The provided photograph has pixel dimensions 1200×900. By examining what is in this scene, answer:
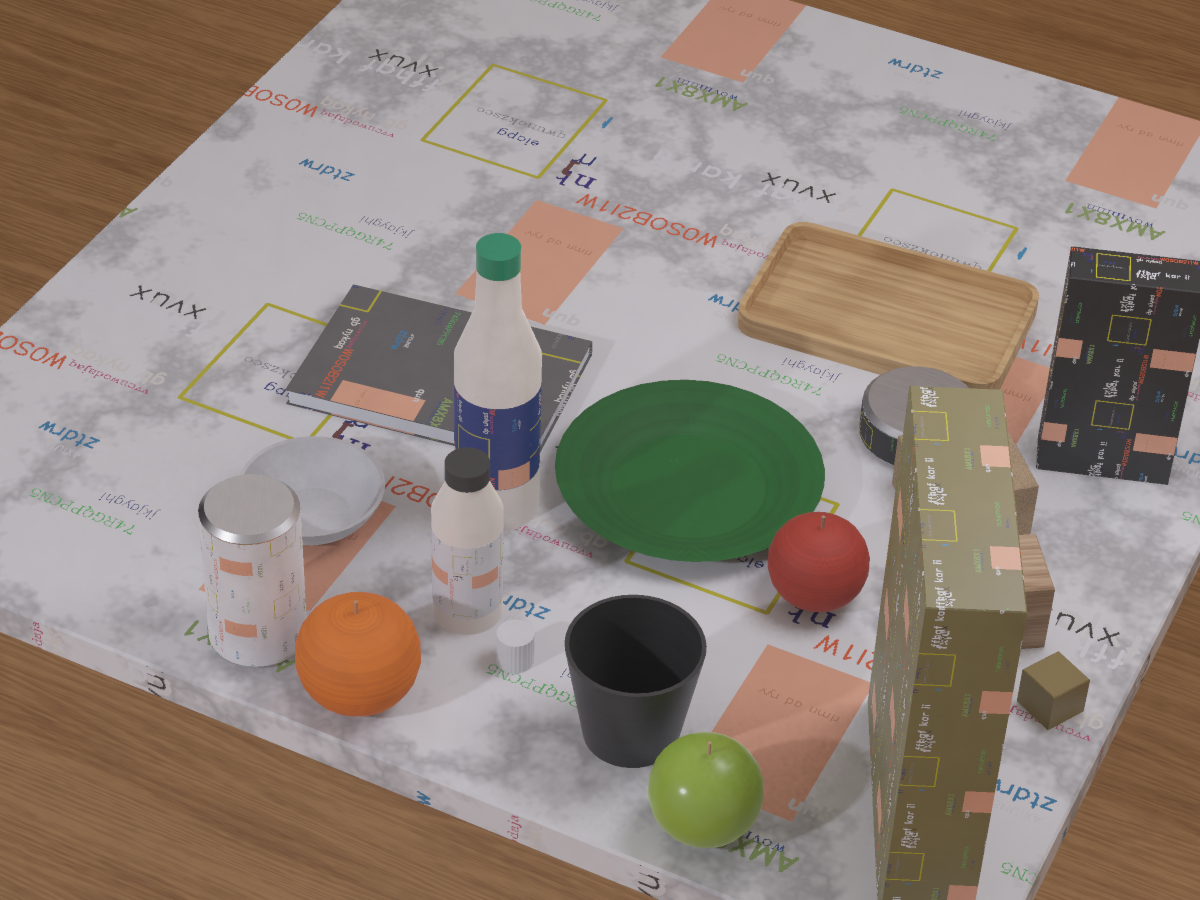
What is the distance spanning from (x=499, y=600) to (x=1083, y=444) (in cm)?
44.6

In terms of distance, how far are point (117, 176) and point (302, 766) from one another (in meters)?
1.002

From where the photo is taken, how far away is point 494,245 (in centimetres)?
191.3

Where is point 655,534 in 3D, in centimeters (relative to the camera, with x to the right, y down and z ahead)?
(3.9, 5.9, 203.8)

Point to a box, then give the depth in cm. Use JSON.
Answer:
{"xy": [1120, 365], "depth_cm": 203.3}

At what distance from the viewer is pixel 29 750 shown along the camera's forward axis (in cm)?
285.1

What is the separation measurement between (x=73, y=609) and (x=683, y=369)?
19.64 inches

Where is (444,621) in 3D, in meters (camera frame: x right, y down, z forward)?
(-0.105, 0.116, 1.967)

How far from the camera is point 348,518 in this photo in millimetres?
2044

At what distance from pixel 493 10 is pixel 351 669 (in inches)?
33.80

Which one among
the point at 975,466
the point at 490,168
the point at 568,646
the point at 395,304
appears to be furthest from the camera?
the point at 490,168

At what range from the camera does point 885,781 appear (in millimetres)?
1787

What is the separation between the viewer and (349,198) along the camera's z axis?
232.7cm

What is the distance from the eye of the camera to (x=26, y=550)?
2016 millimetres

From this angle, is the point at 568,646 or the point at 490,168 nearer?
the point at 568,646

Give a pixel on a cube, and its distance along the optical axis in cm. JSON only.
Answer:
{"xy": [1053, 690], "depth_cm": 190.1}

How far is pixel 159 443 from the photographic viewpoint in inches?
82.78

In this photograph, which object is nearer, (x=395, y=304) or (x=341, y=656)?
(x=341, y=656)

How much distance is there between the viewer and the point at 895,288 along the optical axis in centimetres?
225.6
